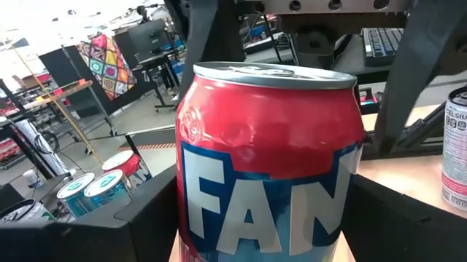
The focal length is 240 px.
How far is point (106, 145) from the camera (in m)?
3.786
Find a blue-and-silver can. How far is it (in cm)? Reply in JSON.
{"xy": [107, 189], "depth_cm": 29.8}
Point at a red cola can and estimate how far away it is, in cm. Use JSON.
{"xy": [271, 133], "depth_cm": 6.0}
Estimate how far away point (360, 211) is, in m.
0.081
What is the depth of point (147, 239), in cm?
6.8
